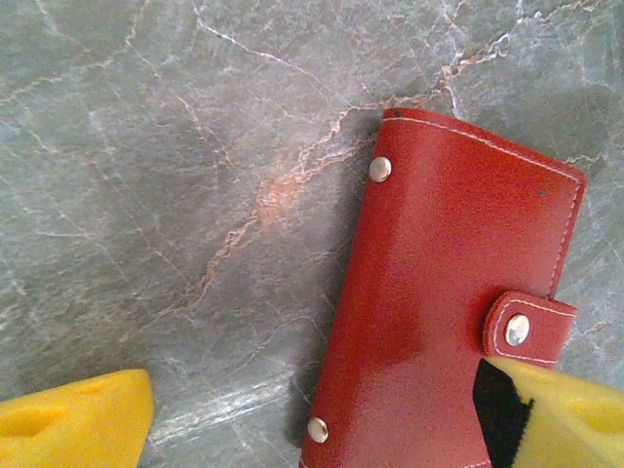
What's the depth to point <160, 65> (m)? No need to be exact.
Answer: 0.09
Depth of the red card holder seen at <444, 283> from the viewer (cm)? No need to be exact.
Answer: 10
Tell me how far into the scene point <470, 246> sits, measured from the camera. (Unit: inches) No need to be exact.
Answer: 4
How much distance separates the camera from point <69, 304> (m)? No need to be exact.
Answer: 0.09
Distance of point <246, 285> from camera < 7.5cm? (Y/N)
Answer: N
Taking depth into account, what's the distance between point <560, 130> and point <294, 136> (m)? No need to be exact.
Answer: 0.10
